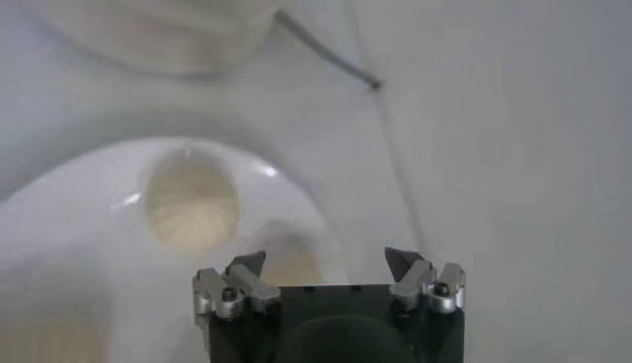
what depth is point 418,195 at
I'd estimate 19 inches.
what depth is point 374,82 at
I'd estimate 19 inches.
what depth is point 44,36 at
I'd estimate 11 inches.
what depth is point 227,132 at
I'd estimate 14 inches.
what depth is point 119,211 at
I'd estimate 11 inches.
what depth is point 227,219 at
I'd estimate 13 inches.
